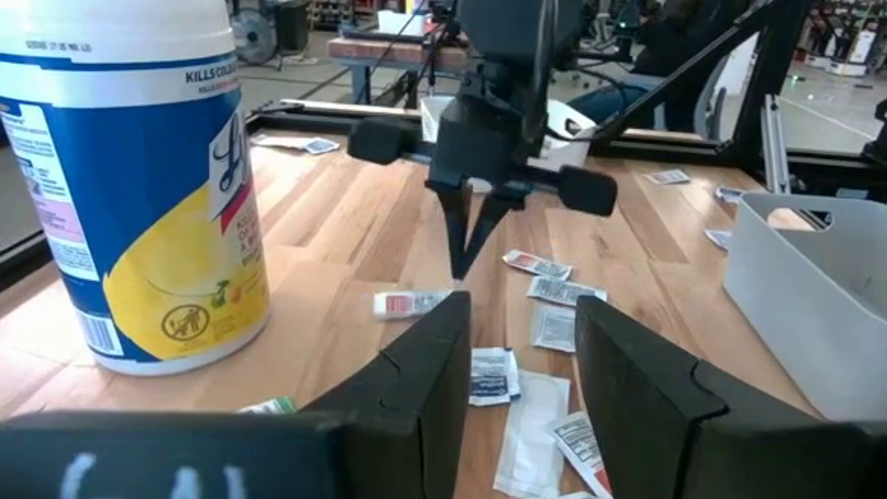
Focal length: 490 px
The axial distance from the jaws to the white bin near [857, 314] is 14.3 centimetres.
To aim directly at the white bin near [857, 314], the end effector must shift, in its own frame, down.
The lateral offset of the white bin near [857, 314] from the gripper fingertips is 19.4 centimetres to the right.
